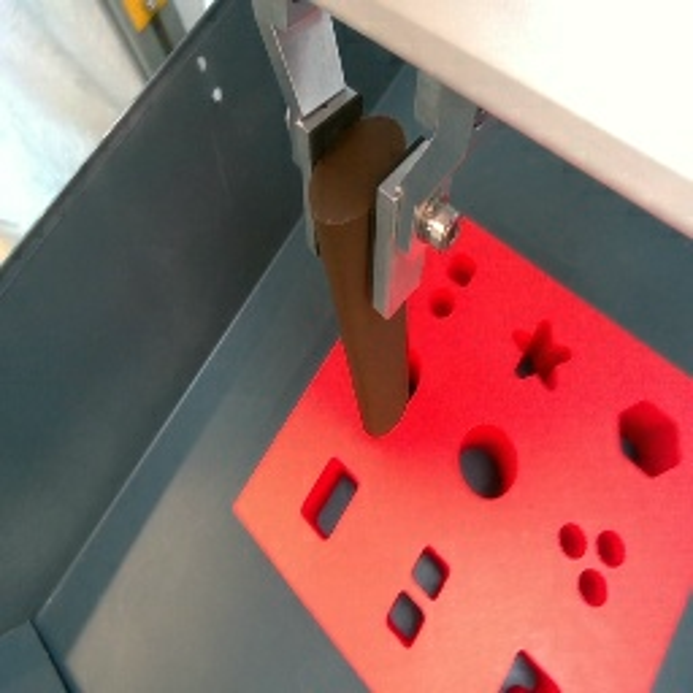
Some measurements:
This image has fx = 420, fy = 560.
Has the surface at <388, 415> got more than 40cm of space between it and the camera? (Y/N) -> N
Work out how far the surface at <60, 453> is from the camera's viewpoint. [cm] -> About 30cm
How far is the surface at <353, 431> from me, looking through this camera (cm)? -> About 28cm
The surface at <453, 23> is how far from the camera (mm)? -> About 74mm
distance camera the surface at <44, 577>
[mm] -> About 323mm
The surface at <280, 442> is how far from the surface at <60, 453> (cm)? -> About 16cm
